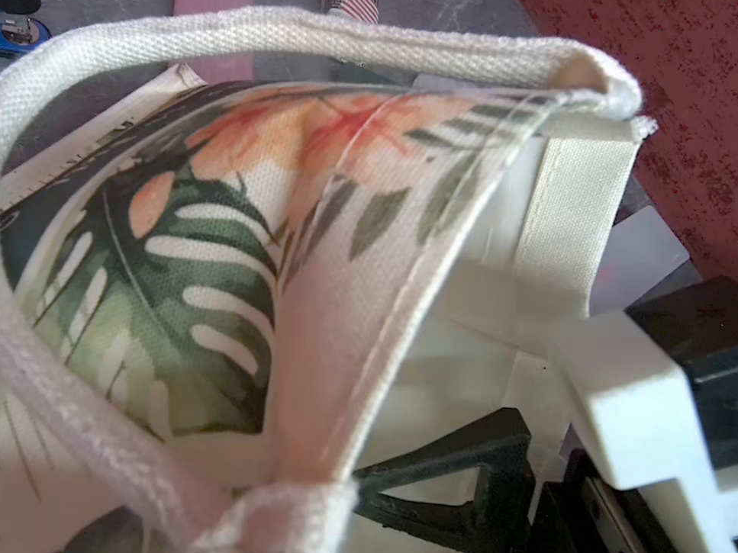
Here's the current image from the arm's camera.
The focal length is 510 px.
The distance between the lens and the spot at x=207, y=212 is 135 millimeters.
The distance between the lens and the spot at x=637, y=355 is 128 millimeters.
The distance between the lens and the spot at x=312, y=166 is 138 millimeters.
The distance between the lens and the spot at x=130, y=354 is 117 millimeters.
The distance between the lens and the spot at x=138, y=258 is 129 millimeters.
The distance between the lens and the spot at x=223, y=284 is 126 millimeters.
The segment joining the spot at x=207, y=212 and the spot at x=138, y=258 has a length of 22 millimeters.
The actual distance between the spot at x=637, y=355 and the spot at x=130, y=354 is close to 117 millimeters.
